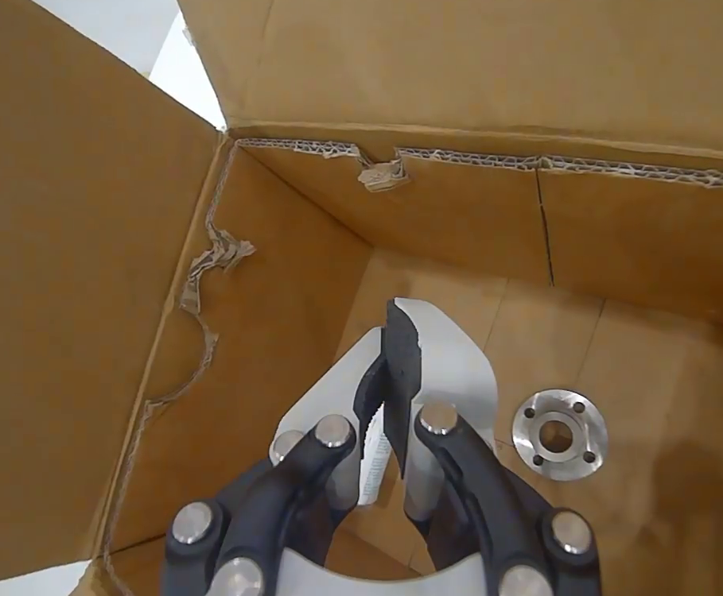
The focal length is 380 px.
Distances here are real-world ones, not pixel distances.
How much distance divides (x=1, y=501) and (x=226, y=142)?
0.617 feet

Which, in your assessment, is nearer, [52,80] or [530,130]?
[530,130]

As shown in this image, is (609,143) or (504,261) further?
(504,261)

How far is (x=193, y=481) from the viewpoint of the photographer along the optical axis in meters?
0.23

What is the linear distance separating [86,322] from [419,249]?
197 millimetres

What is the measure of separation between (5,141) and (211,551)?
15.6 cm

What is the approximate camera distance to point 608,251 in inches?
6.41

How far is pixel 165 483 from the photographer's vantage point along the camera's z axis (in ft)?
0.71

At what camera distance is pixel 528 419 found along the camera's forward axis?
234 millimetres

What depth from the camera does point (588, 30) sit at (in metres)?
0.09

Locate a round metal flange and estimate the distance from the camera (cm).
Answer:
(557, 435), 22.4 cm

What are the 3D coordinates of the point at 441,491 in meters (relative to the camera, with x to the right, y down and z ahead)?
(0.017, 0.043, 0.080)

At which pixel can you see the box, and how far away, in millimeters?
(55,242), 156 millimeters

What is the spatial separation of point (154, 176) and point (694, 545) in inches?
13.06

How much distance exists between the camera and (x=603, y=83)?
0.318 feet

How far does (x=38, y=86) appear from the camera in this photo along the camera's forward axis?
140 mm

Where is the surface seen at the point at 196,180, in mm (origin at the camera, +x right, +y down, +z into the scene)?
(-81, -56, 195)

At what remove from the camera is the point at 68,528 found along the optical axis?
180mm

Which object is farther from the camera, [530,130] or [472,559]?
[530,130]
